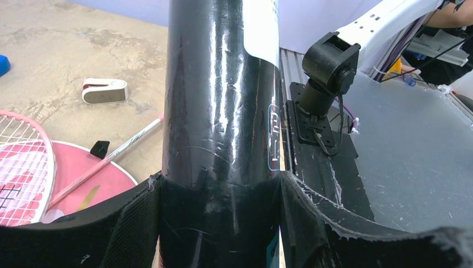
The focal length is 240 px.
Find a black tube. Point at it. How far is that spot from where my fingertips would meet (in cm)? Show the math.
Where the fingertips would meet: at (227, 176), depth ≈ 14.8 cm
Black tube: at (221, 192), depth ≈ 10.2 cm
Forward = object depth - fingertip depth = 10.2 - 14.8 = -4.6 cm
Right of the fingertips ≈ 0.0 cm
Down from the fingertips ≈ -0.1 cm
Total distance = √(forward² + right² + down²) = √((-4.6)² + 0.0² + (-0.1)²) = 4.6 cm
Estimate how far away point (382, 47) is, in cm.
67.7
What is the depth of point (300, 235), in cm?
10.4
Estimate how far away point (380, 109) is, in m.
0.581
